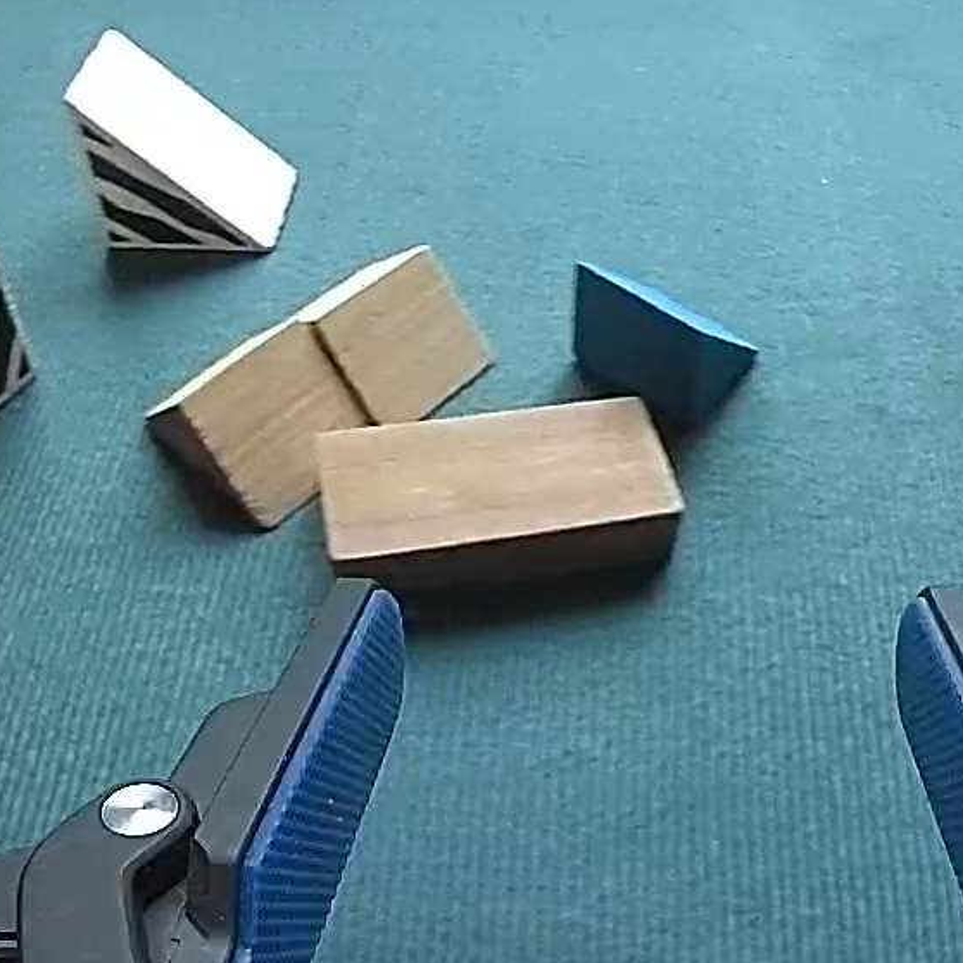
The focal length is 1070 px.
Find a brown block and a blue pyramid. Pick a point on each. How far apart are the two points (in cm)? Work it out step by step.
Brown block: at (520, 490), depth ≈ 17.5 cm
Blue pyramid: at (635, 342), depth ≈ 20.0 cm
Offset in the image plane ≈ 3.1 cm
Depth offset = 20.0 − 17.5 = 2.5 cm
Distance = √(offset in the image plane² + depth offset²) = √(3.1² + 2.5²) = 4.0 cm
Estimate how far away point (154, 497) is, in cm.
18.0
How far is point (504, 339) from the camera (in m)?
0.219
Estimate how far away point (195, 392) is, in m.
0.174
